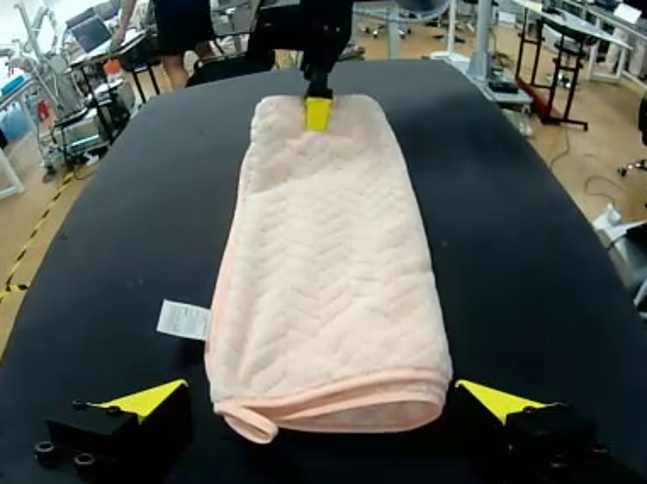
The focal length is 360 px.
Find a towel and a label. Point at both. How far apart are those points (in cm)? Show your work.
Towel: at (326, 335), depth ≈ 22.3 cm
Label: at (187, 321), depth ≈ 27.5 cm
Difference across the image ≈ 11.1 cm
Depth difference = 27.5 - 22.3 = 5.2 cm
Straight-line distance = √(difference across the image² + depth difference²) = √(11.1² + 5.2²) = 12.3 cm
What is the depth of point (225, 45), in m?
2.076
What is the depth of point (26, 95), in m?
2.498
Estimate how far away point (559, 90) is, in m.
1.969
